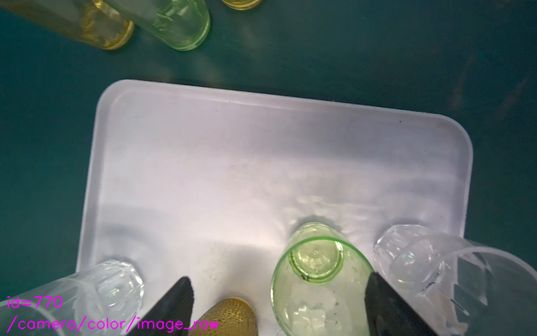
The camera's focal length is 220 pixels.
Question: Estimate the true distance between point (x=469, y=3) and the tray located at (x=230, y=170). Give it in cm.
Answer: About 28.5 cm

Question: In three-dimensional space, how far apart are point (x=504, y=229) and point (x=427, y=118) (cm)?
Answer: About 12.3 cm

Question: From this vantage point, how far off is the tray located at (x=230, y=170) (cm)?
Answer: About 23.7 cm

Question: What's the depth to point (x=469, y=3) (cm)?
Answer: About 20.8 cm

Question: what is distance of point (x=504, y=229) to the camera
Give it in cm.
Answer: About 20.7 cm

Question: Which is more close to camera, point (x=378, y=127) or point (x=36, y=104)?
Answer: Point (x=378, y=127)

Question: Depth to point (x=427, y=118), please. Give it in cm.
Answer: About 20.8 cm

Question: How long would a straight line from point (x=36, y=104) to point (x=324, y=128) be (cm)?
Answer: About 33.7 cm

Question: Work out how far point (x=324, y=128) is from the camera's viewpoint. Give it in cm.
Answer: About 22.4 cm

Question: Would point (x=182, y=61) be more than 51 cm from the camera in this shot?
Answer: No

